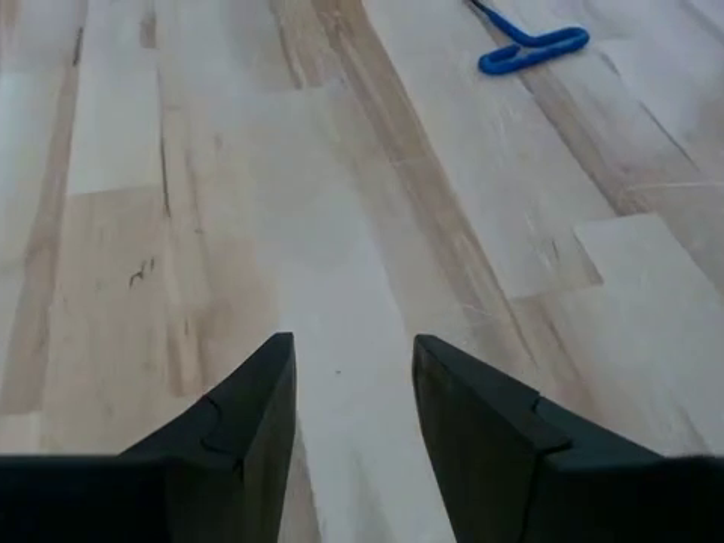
TCP delta to the blue T-handled key seen at 567,39 (centimetres) ... 15 to the right, 9 up, 24 forward
